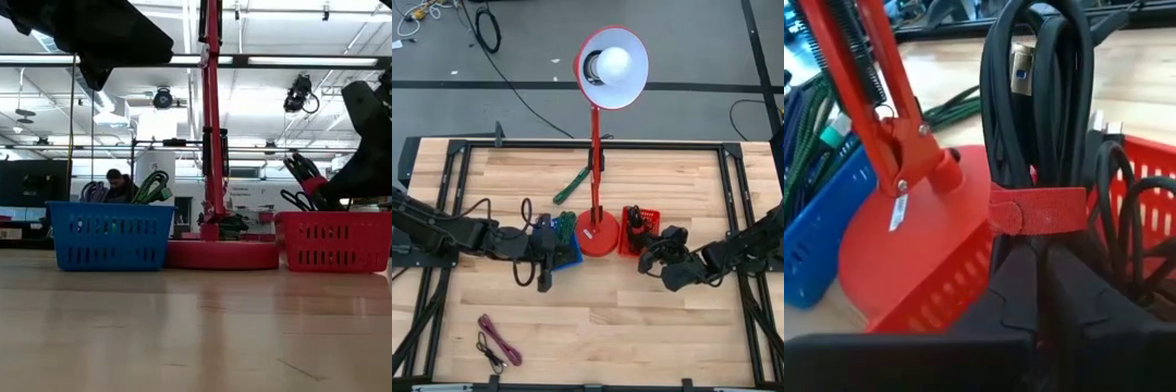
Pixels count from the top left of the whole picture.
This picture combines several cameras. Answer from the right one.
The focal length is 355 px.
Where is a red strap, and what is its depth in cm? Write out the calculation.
Pixel: (1038, 207)
Endpoints: (988, 207), (1088, 213)
Size in pixels = sqrt((1088 - 988)^2 + (213 - 207)^2) = 100 px
Real size: about 3.0 cm
Depth = focal length * real size / size in pixels = 355 * 3.0 / 100 = 10.7 cm
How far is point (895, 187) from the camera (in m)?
0.203
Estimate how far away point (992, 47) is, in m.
0.107
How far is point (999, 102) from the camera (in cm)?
10.6
